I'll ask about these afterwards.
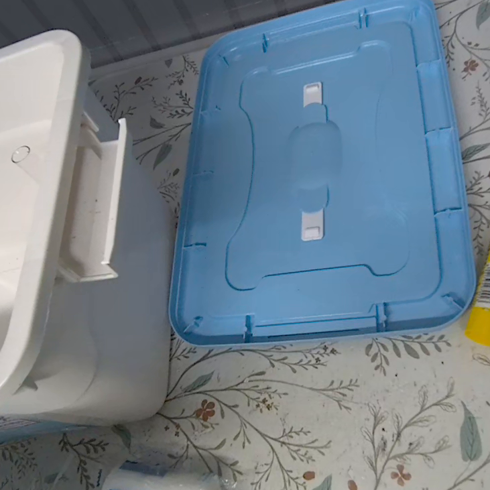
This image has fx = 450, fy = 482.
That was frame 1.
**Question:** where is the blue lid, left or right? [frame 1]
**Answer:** right

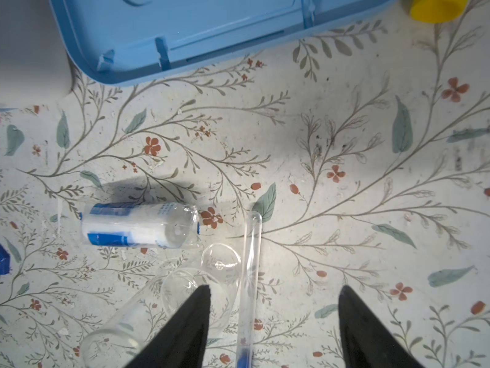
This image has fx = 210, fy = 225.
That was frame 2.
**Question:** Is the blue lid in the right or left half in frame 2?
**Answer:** left

